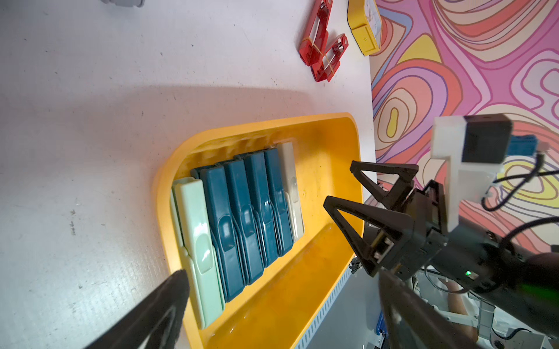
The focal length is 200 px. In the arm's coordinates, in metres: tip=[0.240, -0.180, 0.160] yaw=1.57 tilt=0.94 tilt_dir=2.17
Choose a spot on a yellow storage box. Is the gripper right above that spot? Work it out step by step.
Yellow storage box: at (266, 319)
Spot straight below the gripper: (180, 233)
Offset right in the picture ~ 0.106 m
Offset up in the picture ~ -0.128 m
Picture right, in the arm's axes = (cos(yaw), sin(yaw)) = (cos(1.57), sin(1.57)) = (0.001, 1.000)
Picture up, in the arm's axes = (-sin(yaw), cos(yaw)) = (-1.000, 0.001)
Move = offset right * picture right + offset up * picture up = 0.106 * (0.001, 1.000) + (-0.128) * (-1.000, 0.001) = (0.128, 0.106) m
Goal = tip + move = (0.240, -0.180) + (0.128, 0.106) = (0.368, -0.074) m
Length of the move = sqrt(0.128**2 + 0.106**2) = 0.166 m
Lined up (within 0.02 m)? 0.166 >= 0.02, so no
